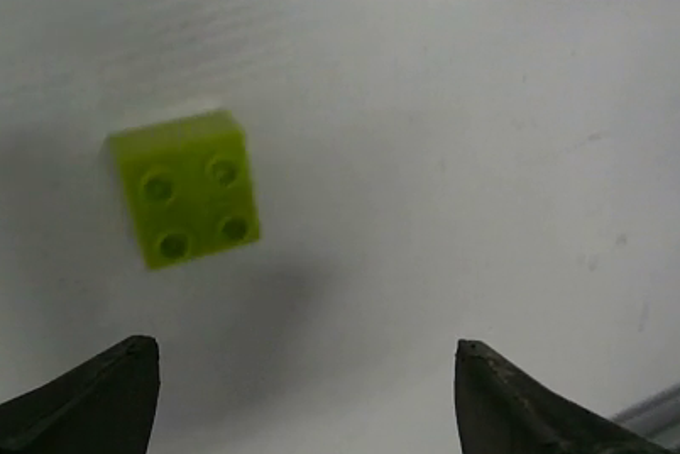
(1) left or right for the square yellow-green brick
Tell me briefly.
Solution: Should be left.
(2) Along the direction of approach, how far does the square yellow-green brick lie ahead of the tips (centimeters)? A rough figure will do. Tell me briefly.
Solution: The square yellow-green brick is 4 centimetres ahead.
